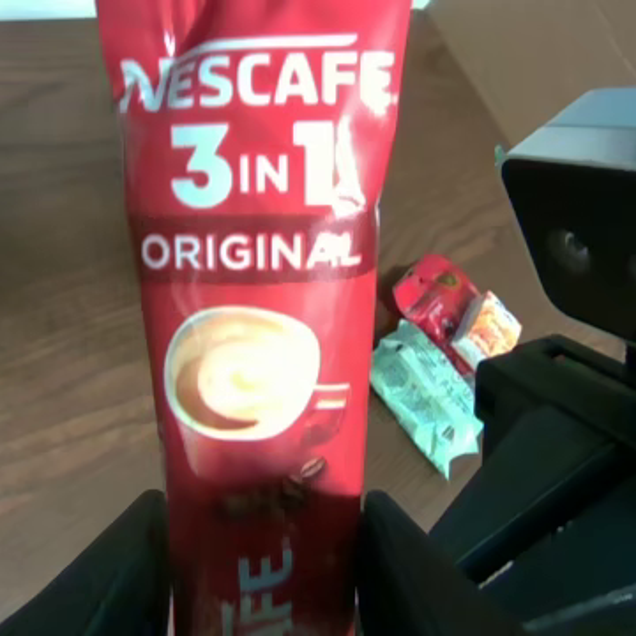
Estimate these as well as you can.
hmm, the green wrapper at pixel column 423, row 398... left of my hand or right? Hmm, right.
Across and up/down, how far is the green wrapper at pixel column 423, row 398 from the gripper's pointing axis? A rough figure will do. It's 14 cm right and 21 cm down.
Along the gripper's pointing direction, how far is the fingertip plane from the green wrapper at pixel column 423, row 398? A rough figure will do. Approx. 35 cm.
